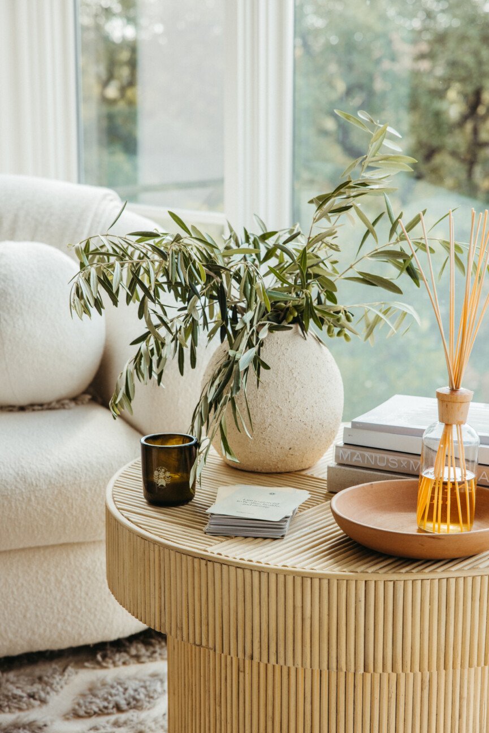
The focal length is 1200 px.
Query: Tell me the distance between the olive tree branch arrangement near (252, 286) and the surface at (431, 586). (Unit: m) Number only.
Result: 0.45
Query: Camera distance of the grey book near (356, 476), in m? Number only.
Result: 1.55
Query: From where this photo was taken, how far away is the glass diffuser bottle near (449, 466), in m? Number only.
Result: 1.39
Query: the depth at the textured ceramic vase near (286, 404), in m? Number only.
Result: 1.58
Query: How far back from the lens is the stack of printed cards near (254, 510), in m? Number only.
Result: 1.43
Query: Give the depth of the olive tree branch arrangement relative to the camera. (Unit: m) Number only.
Result: 1.51
Query: how much farther is the surface at (276, 364) compared to the surface at (431, 586)
(Unit: m) Number only.
Result: 0.31
